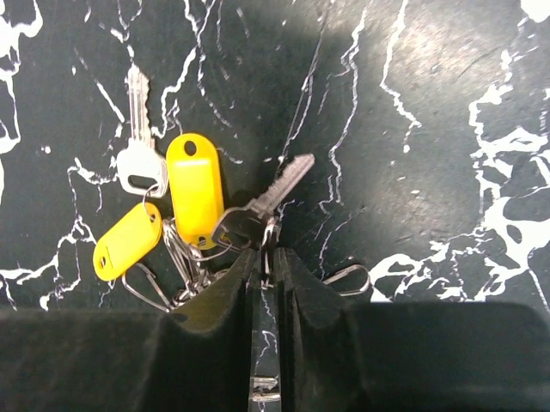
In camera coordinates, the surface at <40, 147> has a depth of 5.9 in.
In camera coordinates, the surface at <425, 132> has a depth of 4.9 in.
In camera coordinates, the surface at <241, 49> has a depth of 4.8 in.
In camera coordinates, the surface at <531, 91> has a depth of 4.5 in.
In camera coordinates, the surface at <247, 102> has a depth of 5.1 in.
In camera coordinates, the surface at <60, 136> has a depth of 5.8 in.
